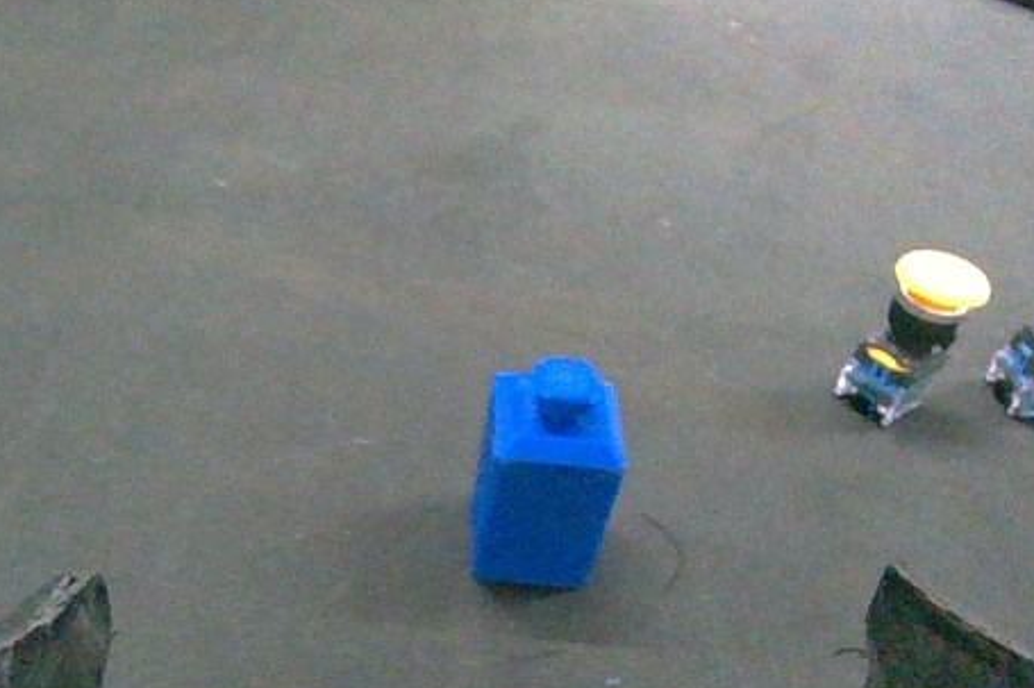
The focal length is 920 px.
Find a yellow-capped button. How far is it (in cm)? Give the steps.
Position in the image: (939, 282)
Edge pixels: (898, 283), (989, 283)
Size in pixels = 989 - 898 = 91 px
Physical size ≈ 3.8 cm
Depth = focal length × physical size / size in pixels = 920 × 3.8 / 91 = 38.4 cm
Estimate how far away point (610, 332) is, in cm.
49.7
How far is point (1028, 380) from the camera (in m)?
0.451
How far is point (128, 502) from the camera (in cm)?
38.3
